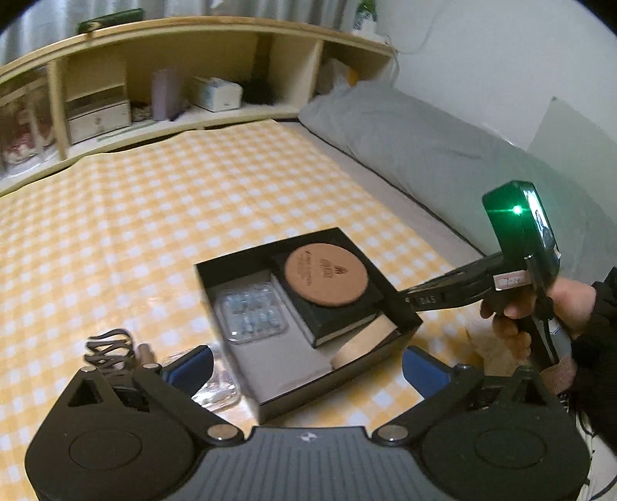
Taking the round cork coaster at (324, 273) as the reference, is the grey pillow at (435, 157) farther or closer from the camera's point of view? -> farther
To reach the grey pillow at (435, 157), does the round cork coaster at (324, 273) need to go left or right, judging by the image? -> right
To reach the grey pillow at (435, 157), which way would the box at (279, 371) need to slide across the image, right or left? -> right
Would the round cork coaster at (324, 273) be too wide to fit between fingers spread 20 cm apart? Yes or no? -> no
in terms of distance from the camera, is the box at (279, 371) farther or closer than the grey pillow at (435, 157)? -> closer
